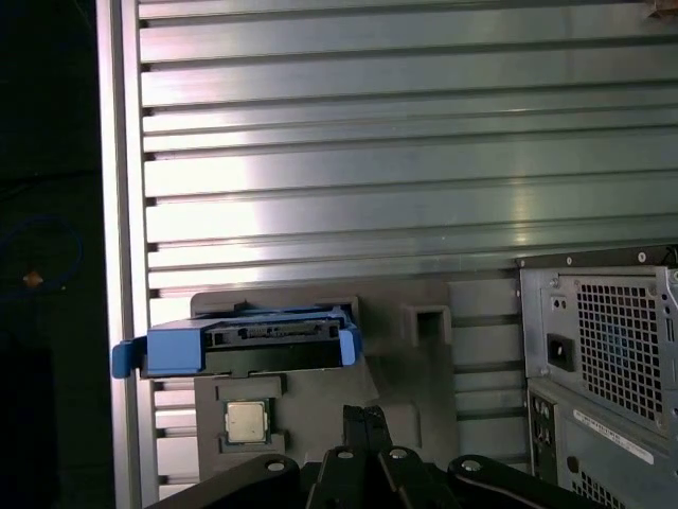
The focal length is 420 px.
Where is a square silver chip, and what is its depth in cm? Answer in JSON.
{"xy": [246, 418], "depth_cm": 33.6}
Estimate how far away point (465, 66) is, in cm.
36.7
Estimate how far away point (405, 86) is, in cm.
36.6
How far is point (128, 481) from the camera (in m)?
0.35
